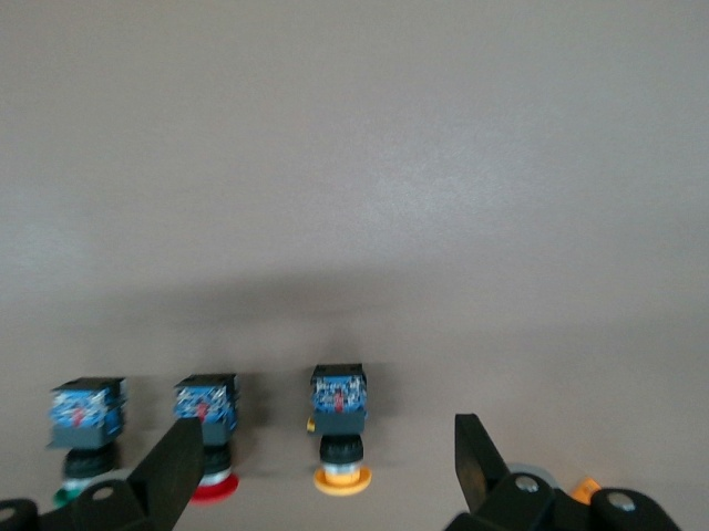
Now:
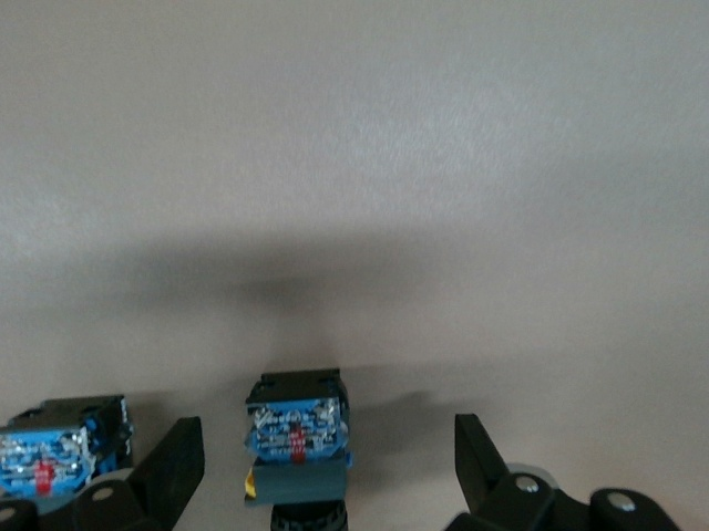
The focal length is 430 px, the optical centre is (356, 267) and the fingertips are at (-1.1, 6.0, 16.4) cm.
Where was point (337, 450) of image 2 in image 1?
[360, 406]
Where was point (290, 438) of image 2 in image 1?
[335, 397]
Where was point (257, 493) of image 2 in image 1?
[314, 428]
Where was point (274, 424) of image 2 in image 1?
[326, 389]
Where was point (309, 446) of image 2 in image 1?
[345, 402]
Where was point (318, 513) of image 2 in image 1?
[347, 441]
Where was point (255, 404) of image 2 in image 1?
[316, 377]
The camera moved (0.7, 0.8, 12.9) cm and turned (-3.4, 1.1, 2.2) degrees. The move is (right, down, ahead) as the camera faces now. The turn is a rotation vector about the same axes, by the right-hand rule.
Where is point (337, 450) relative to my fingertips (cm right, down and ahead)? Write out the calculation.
Match in image 1: (360, 406)
Lens distortion: small
With the camera's turn undone = (360, 406) rotated by (3.4, -1.1, -2.2) degrees = (357, 378)
Parallax in y = 378 − 450 = -72 px
Pixels from centre = 378 − 267 = 111 px
Depth = (focal length × move down − pixels from centre × move ahead) ÷ parallax = (430 × 0.8 − 111 × 12.9) ÷ (-72) = (344 − 1431.9) ÷ (-72) = -1087.9 ÷ (-72) = 15.1 cm
Right of the camera = (x − centre x) × depth ÷ focal length = (337 − 356) × 15.1 ÷ 430 = -0.7 cm
Down from the camera = (y − centre y) × depth ÷ focal length = (450 − 267) × 15.1 ÷ 430 = 6.4 cm
From the fingertips = (right, down, depth) − fingertips = (-0.7, 6.4, 15.1) − (-1.1, 6.0, 16.4) = (0.4, 0.4, -1.3) cm
If I closed now, would that point be between the fingertips? yes
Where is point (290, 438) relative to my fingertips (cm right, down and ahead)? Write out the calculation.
Match in image 1: (335, 397)
Lens distortion: small
With the camera's turn undone = (335, 397) rotated by (3.4, -1.1, -2.2) degrees = (332, 371)
Parallax in y = 371 − 438 = -67 px
Pixels from centre = 371 − 267 = 104 px
Depth = (focal length × move down − pixels from centre × move ahead) ÷ parallax = (430 × 0.8 − 104 × 12.9) ÷ (-67) = (344 − 1341.6) ÷ (-67) = -997.6 ÷ (-67) = 14.9 cm
Right of the camera = (x − centre x) × depth ÷ focal length = (290 − 356) × 14.9 ÷ 430 = -2.3 cm
Down from the camera = (y − centre y) × depth ÷ focal length = (438 − 267) × 14.9 ÷ 430 = 5.9 cm
From the fingertips = (right, down, depth) − fingertips = (-2.3, 5.9, 14.9) − (-1.1, 6.0, 16.4) = (-1.2, -0.1, -1.5) cm
If I closed now, would that point be between the fingertips? yes
